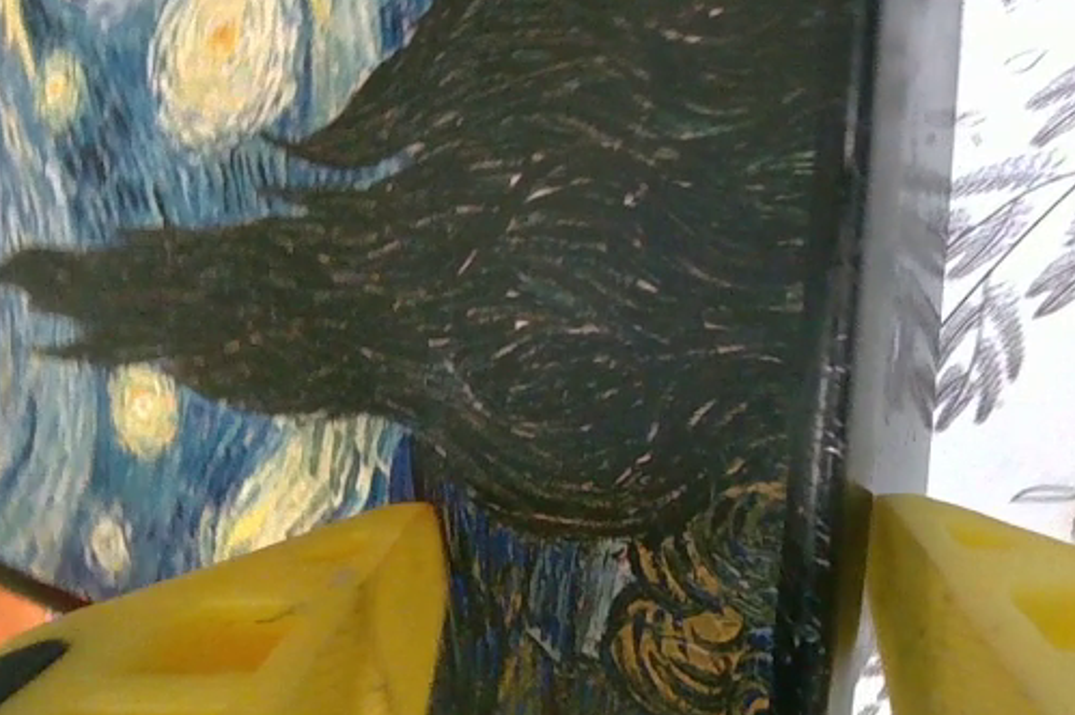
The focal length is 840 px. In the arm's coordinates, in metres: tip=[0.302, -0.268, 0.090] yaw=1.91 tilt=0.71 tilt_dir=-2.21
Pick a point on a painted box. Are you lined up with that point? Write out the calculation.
Painted box: at (481, 192)
Going straight down, the gripper lands at: (654, 543)
Offset right in the image ≈ -0.018 m
Offset up in the image ≈ 0.040 m
Image right, in the arm's axes = (cos(yaw), sin(yaw)) = (cos(1.91), sin(1.91)) = (-0.333, 0.943)
Image up, in the arm's axes = (-sin(yaw), cos(yaw)) = (-0.943, -0.333)
Move = offset right · image right + offset up · image up = -0.018 · (-0.333, 0.943) + 0.040 · (-0.943, -0.333) = (-0.032, -0.030) m
Target = tip + move = (0.302, -0.268) + (-0.032, -0.030) = (0.270, -0.298) m
Length of the move = √((-0.032)² + (-0.030)²) = 0.044 m
Lined up (within 0.02 m)? 0.044 ≥ 0.02, so no
